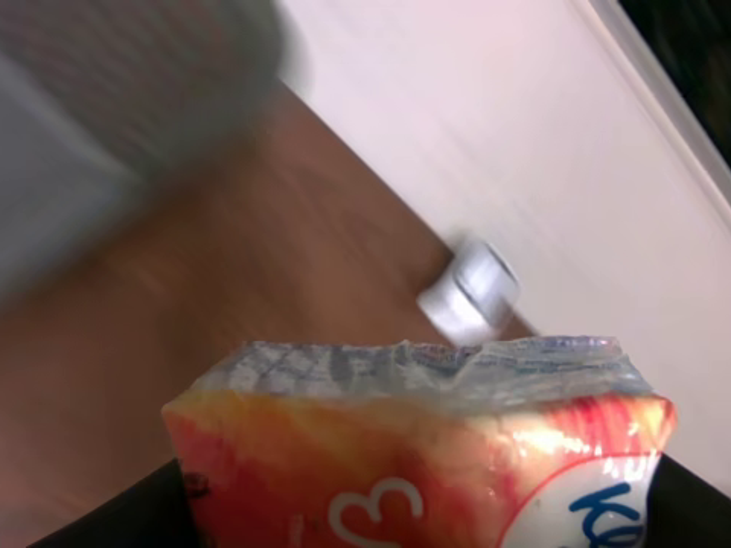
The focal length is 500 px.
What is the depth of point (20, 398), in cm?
39.3
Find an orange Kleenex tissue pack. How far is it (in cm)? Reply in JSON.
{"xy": [404, 446], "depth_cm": 6.5}
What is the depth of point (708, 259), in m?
0.635
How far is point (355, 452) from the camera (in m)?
0.066
